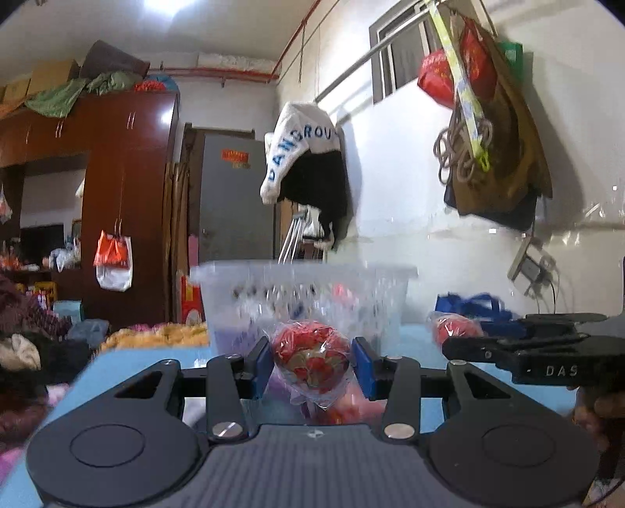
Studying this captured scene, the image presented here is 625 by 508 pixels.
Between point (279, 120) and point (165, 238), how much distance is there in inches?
60.39

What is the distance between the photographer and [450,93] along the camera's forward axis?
64.4 centimetres

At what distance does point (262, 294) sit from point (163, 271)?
2.27 meters

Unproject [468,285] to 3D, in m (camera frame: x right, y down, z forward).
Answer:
(0.503, 0.029, 0.843)

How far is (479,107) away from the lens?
1.612 ft

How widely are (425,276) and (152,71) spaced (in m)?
3.32

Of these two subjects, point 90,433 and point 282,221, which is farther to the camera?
point 282,221

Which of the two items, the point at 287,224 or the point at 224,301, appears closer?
the point at 224,301

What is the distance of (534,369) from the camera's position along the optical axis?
12.4cm

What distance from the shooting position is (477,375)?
0.275 ft

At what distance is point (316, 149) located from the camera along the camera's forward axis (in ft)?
4.88

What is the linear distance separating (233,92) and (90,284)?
249.1 cm

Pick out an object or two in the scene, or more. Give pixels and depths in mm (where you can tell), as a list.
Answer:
- white wall (410, 156): 1068 mm
- clear perforated plastic basket (305, 297)
- light blue table (126, 372)

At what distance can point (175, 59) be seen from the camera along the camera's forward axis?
2290 mm

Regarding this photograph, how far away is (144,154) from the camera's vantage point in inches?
80.48

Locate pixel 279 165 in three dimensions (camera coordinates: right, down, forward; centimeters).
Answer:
(-15.7, -52.9, 131.0)

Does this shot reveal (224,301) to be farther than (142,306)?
No

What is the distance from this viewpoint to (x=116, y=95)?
1.81 m
